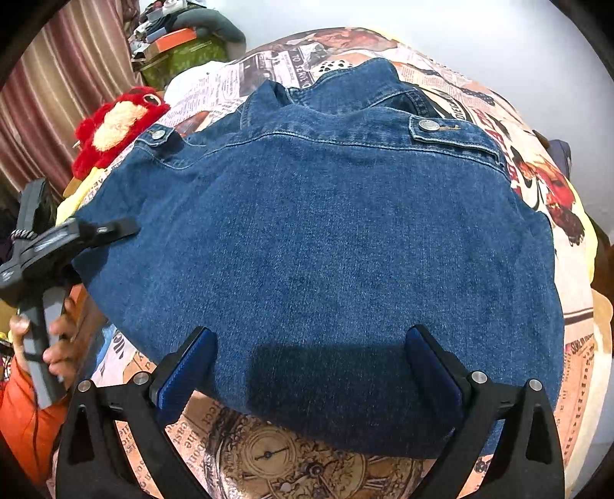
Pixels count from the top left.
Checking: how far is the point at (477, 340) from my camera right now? 8.6 centimeters
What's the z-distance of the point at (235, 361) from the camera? 10.3 centimeters
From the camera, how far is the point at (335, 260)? 11.8 centimeters
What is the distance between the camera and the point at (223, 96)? 35.2 centimeters
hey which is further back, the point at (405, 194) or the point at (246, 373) the point at (405, 194)
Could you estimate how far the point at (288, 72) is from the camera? 35.9 centimeters
